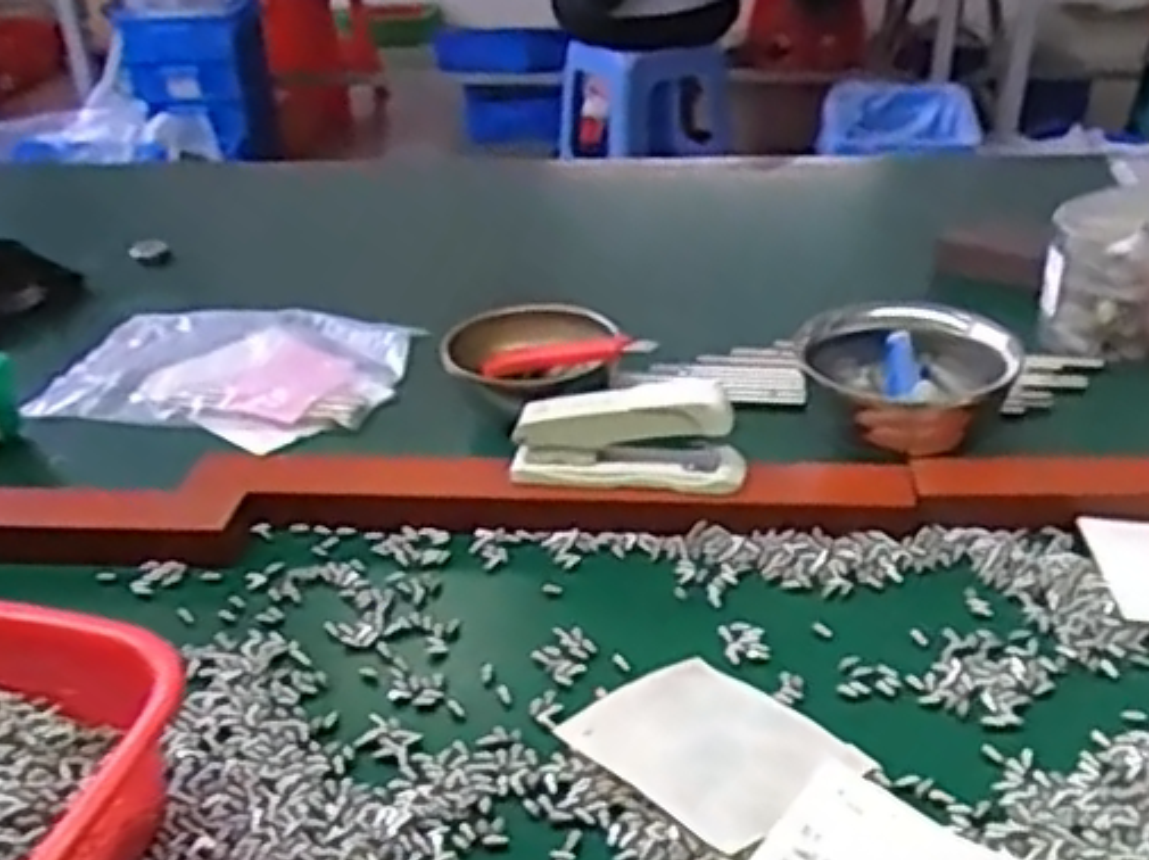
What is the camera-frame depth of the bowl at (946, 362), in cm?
75.0
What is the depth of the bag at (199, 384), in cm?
85.4
